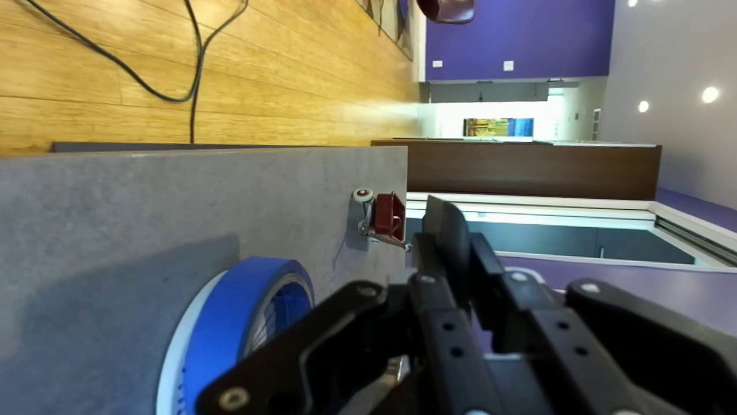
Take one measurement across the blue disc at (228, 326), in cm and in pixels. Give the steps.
Actual span ≈ 8.2 cm
Edge pixels: (181, 369), (299, 263)
Span in pixels = √((299 - 181)² + (369 - 263)²) = 159 px
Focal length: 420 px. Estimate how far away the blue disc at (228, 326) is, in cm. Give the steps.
Depth = focal length × actual span / span in pixels = 420 × 8.2 / 159 = 21.7 cm
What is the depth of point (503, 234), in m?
3.18
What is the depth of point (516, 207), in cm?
314.1
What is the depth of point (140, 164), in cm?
16.4
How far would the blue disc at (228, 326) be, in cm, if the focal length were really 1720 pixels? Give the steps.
Depth = focal length × actual span / span in pixels = 1720 × 8.2 / 159 = 88.7 cm
